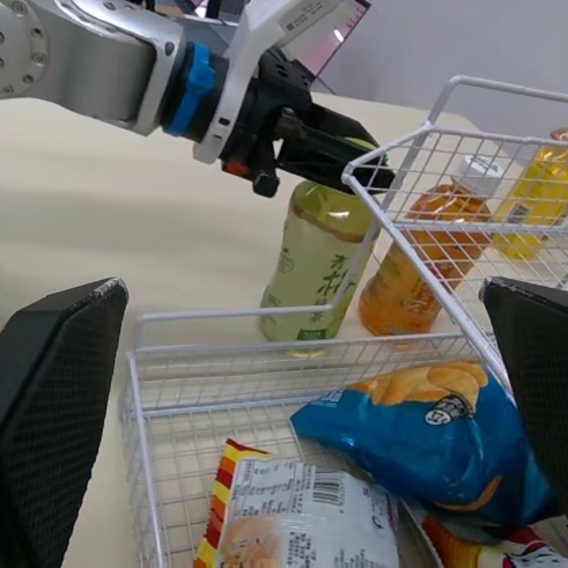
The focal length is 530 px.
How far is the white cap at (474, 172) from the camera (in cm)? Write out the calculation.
Physical span ≈ 2.8 cm
Edges: (459, 163), (496, 185)
Span in the image = √((496 - 459)² + (185 - 163)²) = 43 px
Depth = focal length · physical span / span in the image = 530 · 2.8 / 43 = 34.5 cm
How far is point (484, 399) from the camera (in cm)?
24.1
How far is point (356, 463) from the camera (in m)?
0.289
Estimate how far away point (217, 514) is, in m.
0.248
